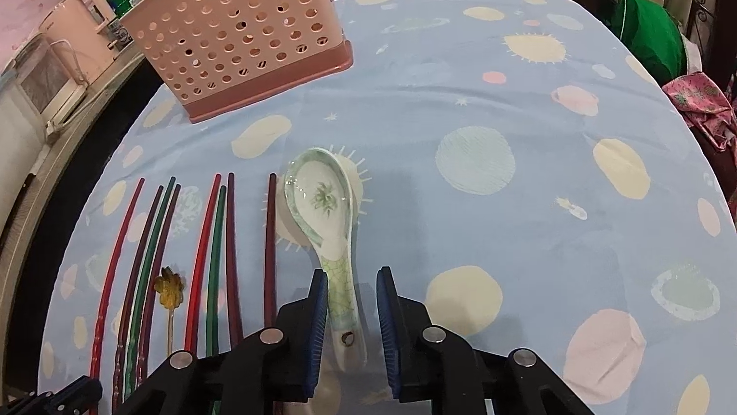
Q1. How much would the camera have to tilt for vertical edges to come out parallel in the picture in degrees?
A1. 56

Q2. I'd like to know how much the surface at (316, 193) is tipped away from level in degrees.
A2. 11

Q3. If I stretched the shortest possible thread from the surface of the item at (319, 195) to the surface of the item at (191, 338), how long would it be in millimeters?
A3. 65

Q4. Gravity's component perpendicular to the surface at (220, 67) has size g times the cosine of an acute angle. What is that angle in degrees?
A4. 89

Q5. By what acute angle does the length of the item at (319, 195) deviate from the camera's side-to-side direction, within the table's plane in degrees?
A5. 70

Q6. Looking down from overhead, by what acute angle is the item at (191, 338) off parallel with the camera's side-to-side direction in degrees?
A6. 85

